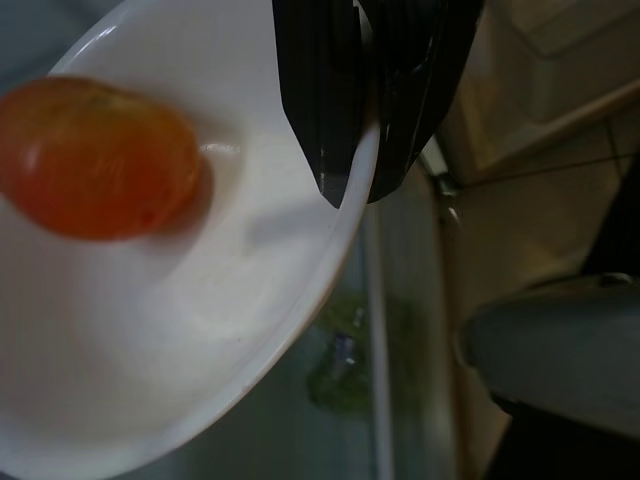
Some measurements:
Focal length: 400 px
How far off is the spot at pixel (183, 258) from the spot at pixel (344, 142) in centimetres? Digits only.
9.0

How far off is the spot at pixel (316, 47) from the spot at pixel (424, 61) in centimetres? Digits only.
1.8

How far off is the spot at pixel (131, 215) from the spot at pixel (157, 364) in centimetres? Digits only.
5.0

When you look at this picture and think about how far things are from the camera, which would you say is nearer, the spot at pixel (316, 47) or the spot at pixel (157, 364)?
spot at pixel (316, 47)

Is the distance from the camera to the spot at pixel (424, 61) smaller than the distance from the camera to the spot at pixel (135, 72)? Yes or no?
Yes

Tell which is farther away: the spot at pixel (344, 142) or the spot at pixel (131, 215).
spot at pixel (131, 215)

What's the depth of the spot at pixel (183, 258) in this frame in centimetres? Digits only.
14.2

